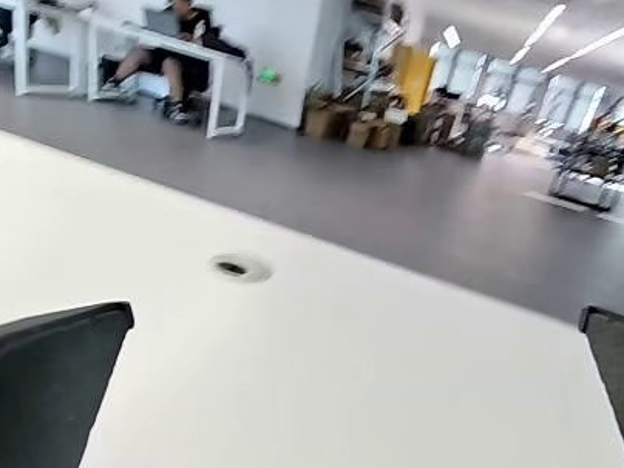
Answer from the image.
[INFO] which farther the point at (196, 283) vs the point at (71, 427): point at (196, 283)
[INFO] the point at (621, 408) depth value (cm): 7.6
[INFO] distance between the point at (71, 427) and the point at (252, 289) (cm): 33.6
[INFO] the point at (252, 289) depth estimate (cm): 41.6
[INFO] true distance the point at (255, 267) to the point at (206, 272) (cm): 5.0
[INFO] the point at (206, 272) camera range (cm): 43.0
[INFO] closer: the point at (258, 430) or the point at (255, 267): point at (258, 430)
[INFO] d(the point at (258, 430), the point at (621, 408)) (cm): 22.0
